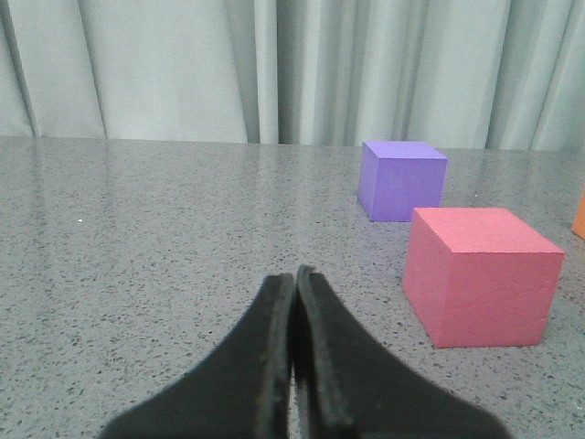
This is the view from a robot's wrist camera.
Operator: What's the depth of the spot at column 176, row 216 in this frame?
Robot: about 0.397 m
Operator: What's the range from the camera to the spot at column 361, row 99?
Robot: about 0.660 m
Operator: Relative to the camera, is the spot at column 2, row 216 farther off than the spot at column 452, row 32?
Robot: no
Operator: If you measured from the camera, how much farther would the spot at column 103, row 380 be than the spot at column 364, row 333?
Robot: about 0.130 m
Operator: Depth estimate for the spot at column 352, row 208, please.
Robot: about 0.431 m
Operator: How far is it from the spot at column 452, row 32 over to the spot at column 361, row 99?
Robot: about 0.149 m
